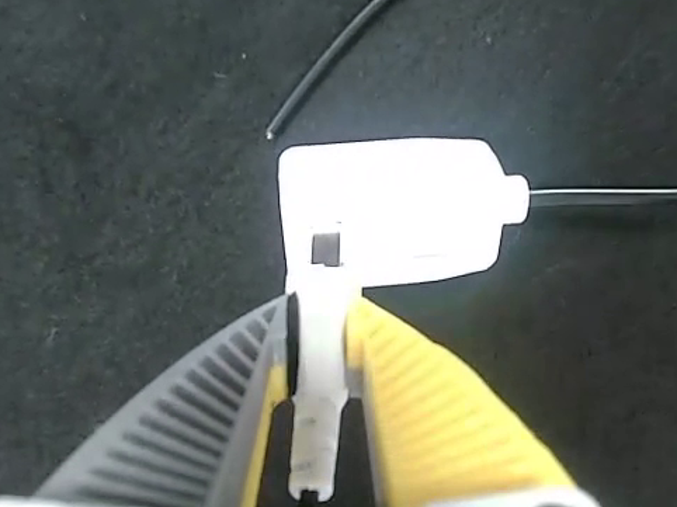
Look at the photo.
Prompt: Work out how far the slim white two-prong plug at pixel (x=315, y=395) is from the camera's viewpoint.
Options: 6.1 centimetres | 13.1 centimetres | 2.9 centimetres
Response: 13.1 centimetres

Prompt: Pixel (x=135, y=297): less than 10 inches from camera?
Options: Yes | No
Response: Yes

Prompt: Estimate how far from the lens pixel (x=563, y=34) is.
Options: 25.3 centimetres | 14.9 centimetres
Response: 14.9 centimetres

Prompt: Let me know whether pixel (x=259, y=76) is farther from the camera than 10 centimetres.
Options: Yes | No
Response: Yes

